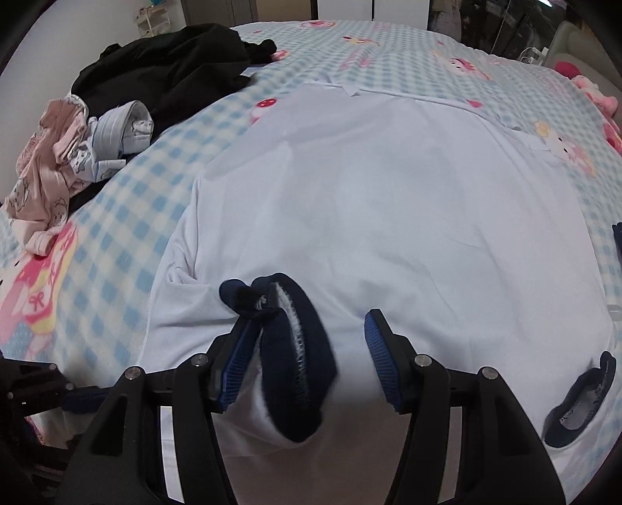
[INFO] point 352,314 z-depth: 4.5 inches
[INFO] measured distance point 170,197 to point 385,447: 8.7 inches
[INFO] point 385,447 depth from viewpoint: 3.1 inches
[INFO] sensor-to-point 323,91 distance: 9.8 inches
